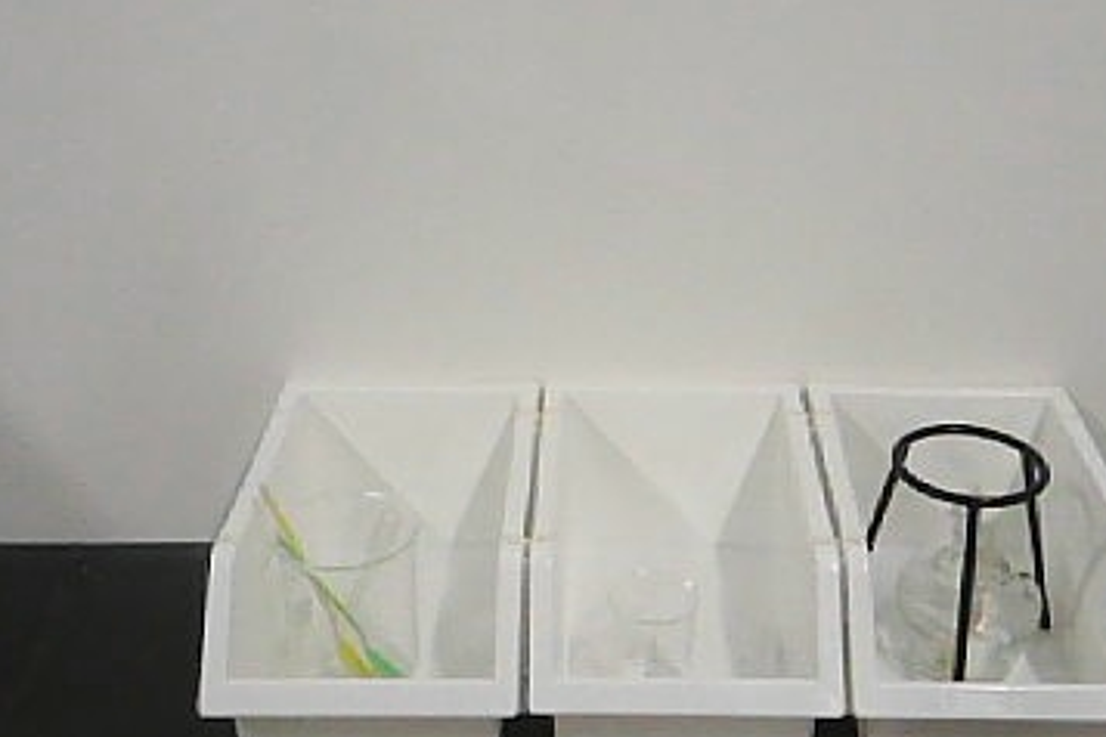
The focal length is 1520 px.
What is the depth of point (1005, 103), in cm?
84.6
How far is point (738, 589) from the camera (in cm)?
91.7
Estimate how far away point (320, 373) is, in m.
0.917
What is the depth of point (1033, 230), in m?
0.877
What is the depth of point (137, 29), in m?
0.838
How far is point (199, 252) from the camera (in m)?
0.885
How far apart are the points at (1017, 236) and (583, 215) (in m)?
0.250
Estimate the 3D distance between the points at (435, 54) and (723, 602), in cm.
35.9
